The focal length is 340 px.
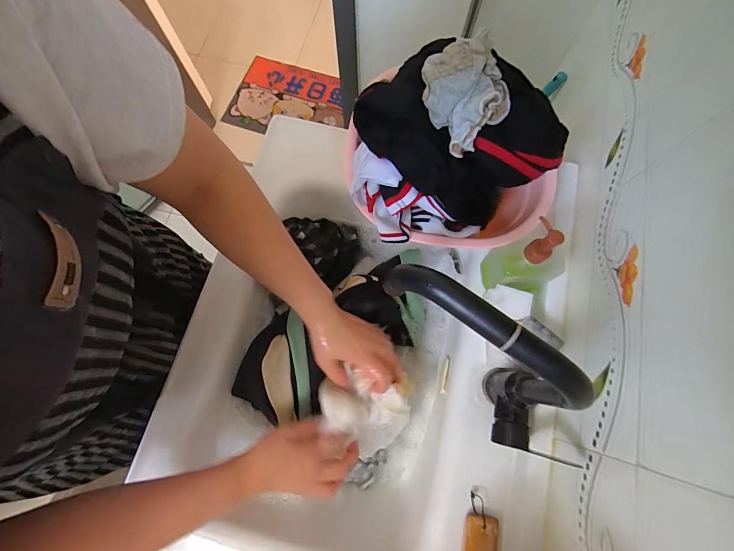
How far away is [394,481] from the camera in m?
0.520

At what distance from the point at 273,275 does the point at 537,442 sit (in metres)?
0.381

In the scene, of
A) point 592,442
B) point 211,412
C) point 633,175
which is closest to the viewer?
point 592,442

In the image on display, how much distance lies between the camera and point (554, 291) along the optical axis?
466mm

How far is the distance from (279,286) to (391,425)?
0.257 m

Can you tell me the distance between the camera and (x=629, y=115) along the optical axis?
1.417 ft

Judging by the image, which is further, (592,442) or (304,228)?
(304,228)

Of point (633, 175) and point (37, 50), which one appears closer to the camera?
point (37, 50)

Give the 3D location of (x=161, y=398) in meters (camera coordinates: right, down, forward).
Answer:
(-0.281, 0.168, 0.465)

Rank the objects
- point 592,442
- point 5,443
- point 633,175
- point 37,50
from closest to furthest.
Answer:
point 37,50
point 5,443
point 592,442
point 633,175

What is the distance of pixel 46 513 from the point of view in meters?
0.295

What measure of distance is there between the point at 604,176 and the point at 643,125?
0.069 m

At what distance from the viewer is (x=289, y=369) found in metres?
0.478

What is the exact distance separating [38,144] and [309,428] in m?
0.371

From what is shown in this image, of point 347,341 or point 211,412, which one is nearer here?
point 347,341

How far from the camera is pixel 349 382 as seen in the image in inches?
18.09

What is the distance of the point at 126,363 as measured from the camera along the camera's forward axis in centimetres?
38.1

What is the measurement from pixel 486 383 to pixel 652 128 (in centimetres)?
35.8

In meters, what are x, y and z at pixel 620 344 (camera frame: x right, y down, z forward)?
(0.262, 0.071, 0.352)

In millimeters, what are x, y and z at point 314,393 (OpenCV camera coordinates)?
(-72, 160, 461)

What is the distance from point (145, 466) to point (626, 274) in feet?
1.981

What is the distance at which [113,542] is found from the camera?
1.009 ft

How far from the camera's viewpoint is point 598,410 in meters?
0.350
